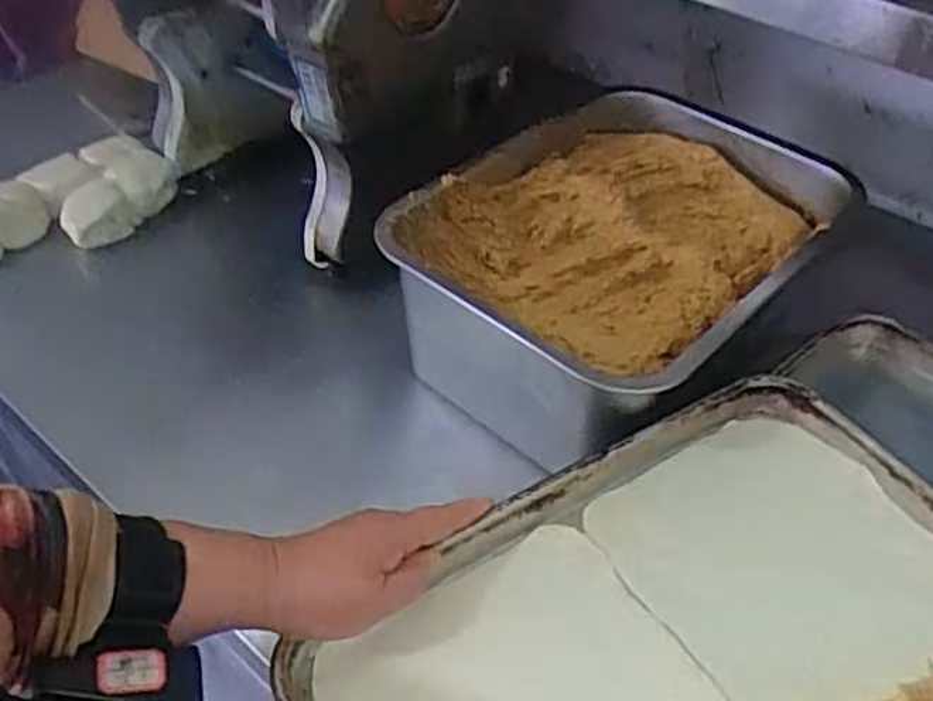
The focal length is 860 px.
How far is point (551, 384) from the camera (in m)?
0.64
